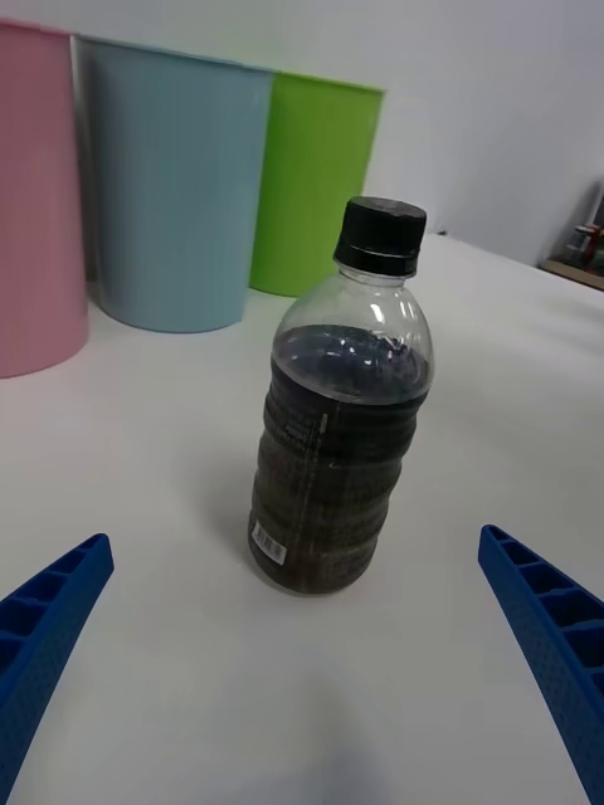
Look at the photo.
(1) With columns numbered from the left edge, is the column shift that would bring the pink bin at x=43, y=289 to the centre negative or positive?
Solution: positive
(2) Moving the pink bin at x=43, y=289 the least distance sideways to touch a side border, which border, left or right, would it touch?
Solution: left
